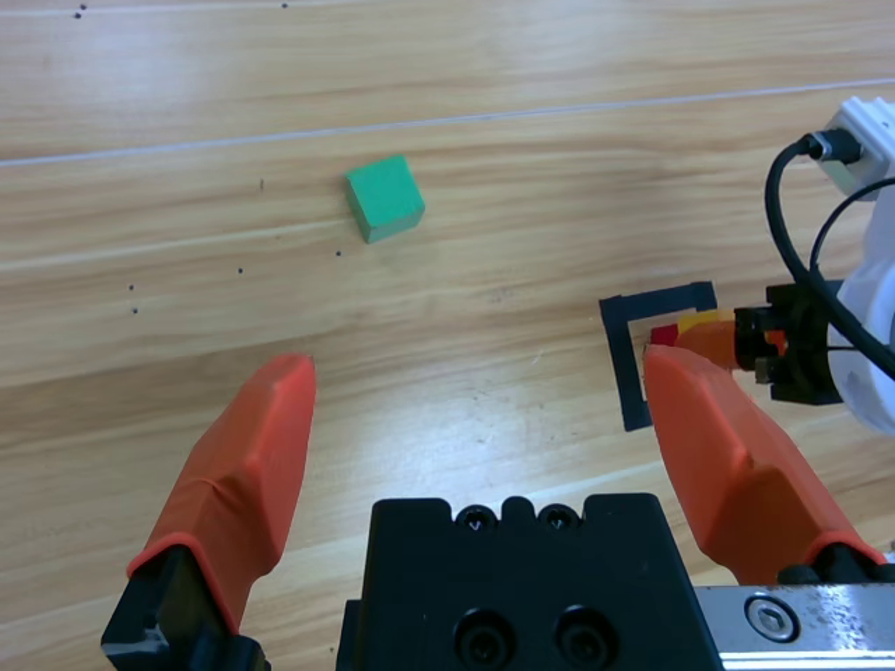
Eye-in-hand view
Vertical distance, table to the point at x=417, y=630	0.323 m
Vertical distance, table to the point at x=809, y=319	0.147 m
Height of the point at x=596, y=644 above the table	0.326 m
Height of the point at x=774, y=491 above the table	0.306 m
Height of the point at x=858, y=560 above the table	0.319 m
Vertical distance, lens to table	0.388 m
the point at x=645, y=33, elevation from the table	0.000 m
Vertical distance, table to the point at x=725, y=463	0.298 m
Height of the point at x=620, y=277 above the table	0.000 m
